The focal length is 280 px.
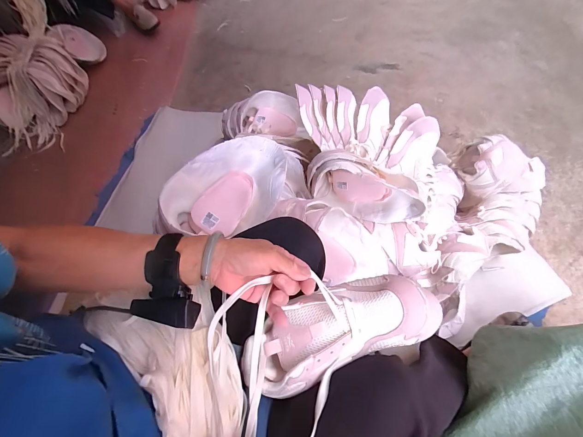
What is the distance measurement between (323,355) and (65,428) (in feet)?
0.802

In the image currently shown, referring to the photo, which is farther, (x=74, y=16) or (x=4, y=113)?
(x=74, y=16)

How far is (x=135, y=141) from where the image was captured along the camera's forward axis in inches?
42.04

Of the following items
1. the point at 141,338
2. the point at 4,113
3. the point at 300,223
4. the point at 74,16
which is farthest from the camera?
the point at 74,16

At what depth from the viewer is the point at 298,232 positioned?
42.9cm

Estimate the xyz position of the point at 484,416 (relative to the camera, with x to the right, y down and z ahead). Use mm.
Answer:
(295, 303, 427)

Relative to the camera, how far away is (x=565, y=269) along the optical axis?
825 millimetres

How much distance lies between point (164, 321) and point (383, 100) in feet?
1.980

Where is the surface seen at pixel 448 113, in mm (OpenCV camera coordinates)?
(653, -440, 1168)

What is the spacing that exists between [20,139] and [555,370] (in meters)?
1.700

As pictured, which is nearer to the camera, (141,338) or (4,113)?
(141,338)

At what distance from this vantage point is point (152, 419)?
27.7cm

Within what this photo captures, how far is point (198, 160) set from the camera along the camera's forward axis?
48.1 cm

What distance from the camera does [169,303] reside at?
30.7 cm

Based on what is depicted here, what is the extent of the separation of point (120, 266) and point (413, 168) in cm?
58.9

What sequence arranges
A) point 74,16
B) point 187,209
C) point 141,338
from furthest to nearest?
point 74,16 > point 187,209 > point 141,338

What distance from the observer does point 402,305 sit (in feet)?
1.108

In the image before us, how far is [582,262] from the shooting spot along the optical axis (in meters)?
0.840

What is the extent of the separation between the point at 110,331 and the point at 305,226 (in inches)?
11.12

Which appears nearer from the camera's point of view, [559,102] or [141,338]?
[141,338]

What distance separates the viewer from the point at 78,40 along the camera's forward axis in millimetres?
1270

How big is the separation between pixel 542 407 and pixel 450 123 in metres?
1.078

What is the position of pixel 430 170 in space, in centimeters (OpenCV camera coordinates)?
(31.9, -11.1, 64.2)
